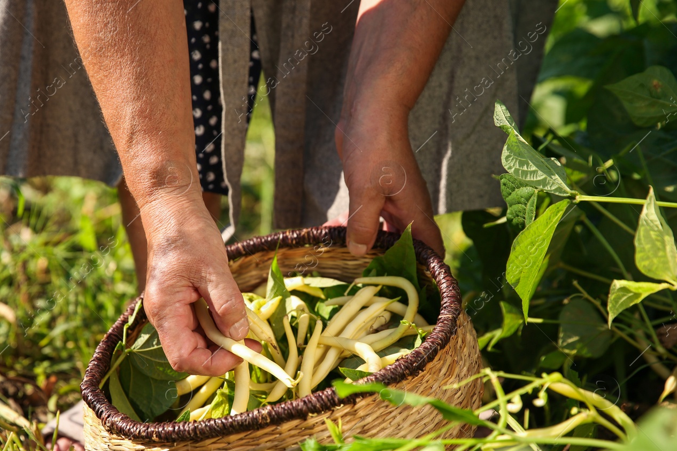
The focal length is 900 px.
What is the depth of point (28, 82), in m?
1.11
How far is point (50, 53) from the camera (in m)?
1.12
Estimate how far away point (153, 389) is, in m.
0.95
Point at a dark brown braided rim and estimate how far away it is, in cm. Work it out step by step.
Position in the image: (287, 406)
Edge pixels: (95, 411), (456, 286)
Size in the image = √((456 − 95)² + (411 − 286)²) = 382 px
Real size ≈ 35.5 cm
Depth = focal length × real size ÷ size in the image = 900 × 35.5 ÷ 382 = 83.6 cm
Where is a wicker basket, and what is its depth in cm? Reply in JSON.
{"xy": [263, 440], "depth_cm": 79.4}
